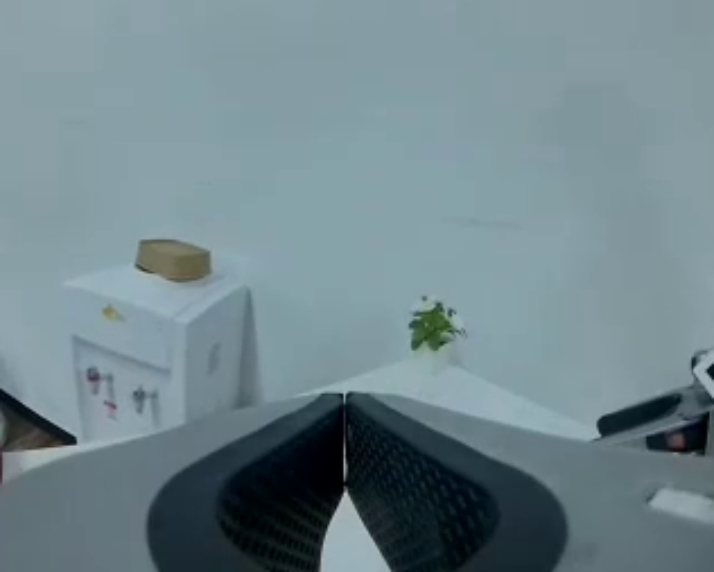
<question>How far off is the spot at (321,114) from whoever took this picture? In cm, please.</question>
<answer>Around 71.3 centimeters.</answer>
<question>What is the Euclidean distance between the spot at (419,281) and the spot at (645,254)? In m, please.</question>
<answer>Around 0.590 meters.</answer>
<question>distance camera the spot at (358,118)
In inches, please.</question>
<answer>Around 27.9 inches.</answer>
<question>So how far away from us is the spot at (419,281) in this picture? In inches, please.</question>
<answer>Around 31.3 inches.</answer>
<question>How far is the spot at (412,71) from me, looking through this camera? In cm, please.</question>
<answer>Around 66.8 centimeters.</answer>
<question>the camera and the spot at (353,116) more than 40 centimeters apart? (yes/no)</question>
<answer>Yes.</answer>
